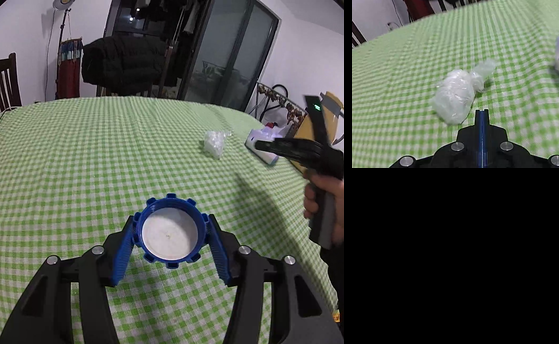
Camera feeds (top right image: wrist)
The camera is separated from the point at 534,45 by 9.7 inches.
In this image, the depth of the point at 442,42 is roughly 13.5 inches.
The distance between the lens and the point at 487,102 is 8.3 inches.
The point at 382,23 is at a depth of 55.4 inches.
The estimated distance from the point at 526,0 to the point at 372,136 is 18.1 inches.
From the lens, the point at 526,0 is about 14.0 inches away.
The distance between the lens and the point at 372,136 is 9.5 inches.
